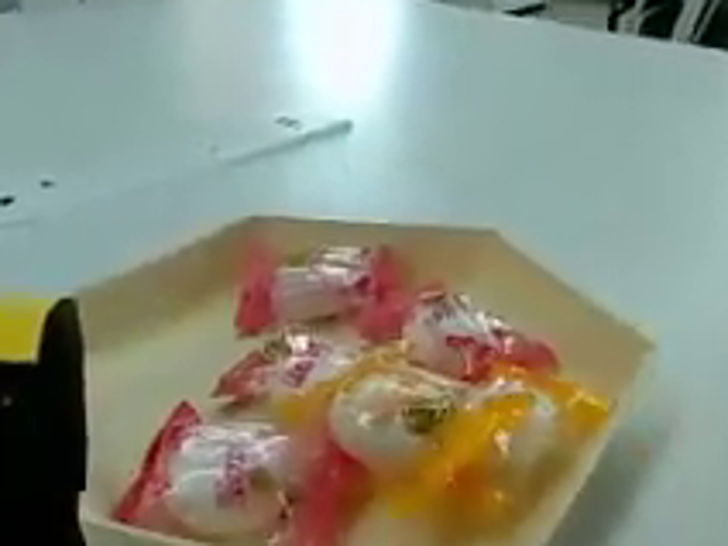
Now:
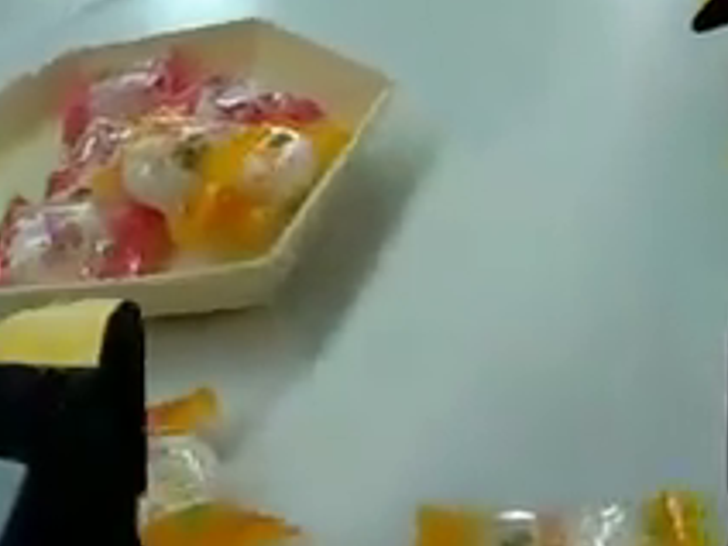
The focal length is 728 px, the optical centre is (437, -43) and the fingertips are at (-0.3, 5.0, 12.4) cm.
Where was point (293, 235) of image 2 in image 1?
[539, 543]
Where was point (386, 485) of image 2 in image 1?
out of view
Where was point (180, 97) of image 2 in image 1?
[387, 311]
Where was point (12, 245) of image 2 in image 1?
[170, 466]
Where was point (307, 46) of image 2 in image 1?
[549, 280]
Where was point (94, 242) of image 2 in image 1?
[277, 490]
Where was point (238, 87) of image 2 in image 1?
[463, 314]
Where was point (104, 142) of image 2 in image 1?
[302, 358]
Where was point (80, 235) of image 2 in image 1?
[267, 480]
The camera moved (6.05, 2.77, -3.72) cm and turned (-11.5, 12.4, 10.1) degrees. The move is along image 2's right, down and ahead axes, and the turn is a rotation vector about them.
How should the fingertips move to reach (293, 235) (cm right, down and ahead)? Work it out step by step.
Same point in image 1: (539, 543)
Lens distortion: too large to triangulate
Estimated depth ≈ 20.9 cm
Right of the camera ≈ -4.4 cm
Down from the camera ≈ 8.5 cm
From the fingertips = (right, down, depth) − fingertips = (-4.4, 8.5, 20.9) − (-0.3, 5.0, 12.4) = (-4.1, 3.5, 8.5) cm
Between the fingers? no
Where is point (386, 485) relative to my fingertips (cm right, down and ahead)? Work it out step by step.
Same point in image 1: out of view, so can't triangulate
Estimated depth ≈ 14.9 cm
Right of the camera ≈ -1.3 cm
Down from the camera ≈ 13.5 cm
From the fingertips = (right, down, depth) − fingertips = (-1.3, 13.5, 14.9) − (-0.3, 5.0, 12.4) = (-1.0, 8.5, 2.5) cm
Between the fingers? no
